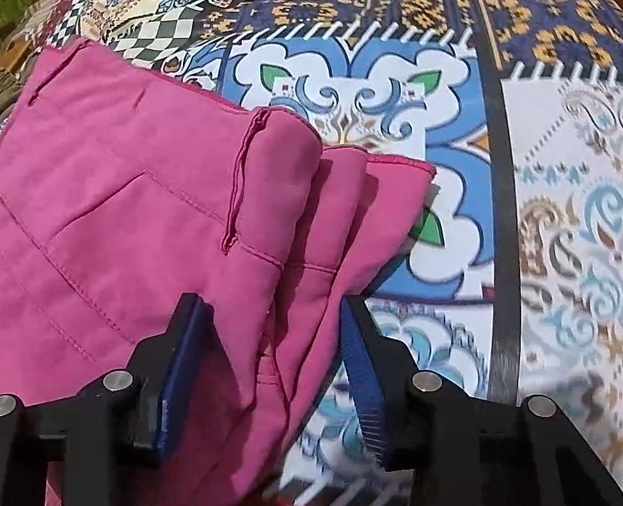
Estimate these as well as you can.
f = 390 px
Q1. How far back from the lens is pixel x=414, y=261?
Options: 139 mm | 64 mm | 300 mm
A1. 139 mm

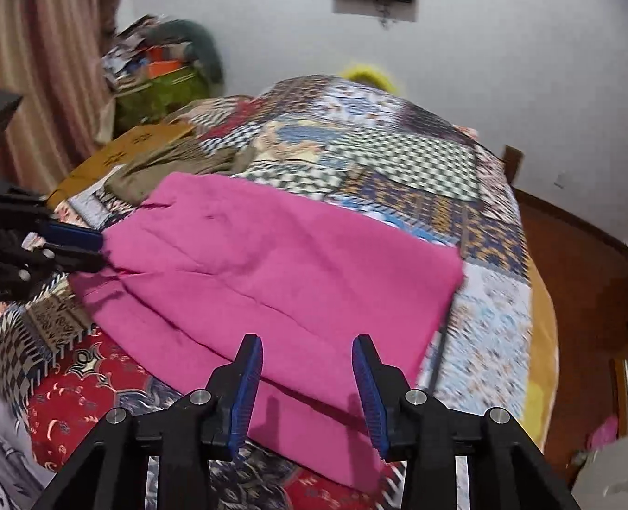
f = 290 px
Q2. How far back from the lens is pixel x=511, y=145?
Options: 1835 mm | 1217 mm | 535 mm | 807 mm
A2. 1217 mm

